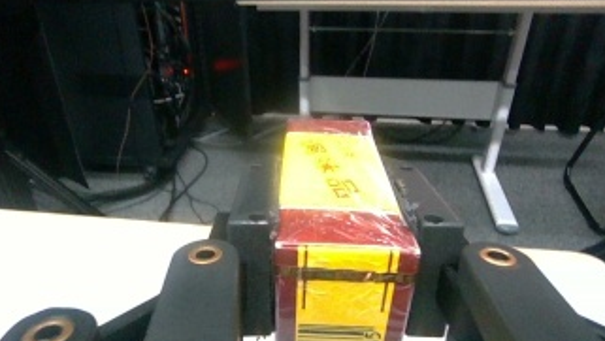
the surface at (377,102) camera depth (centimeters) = 167
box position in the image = (336,259)
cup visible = nope
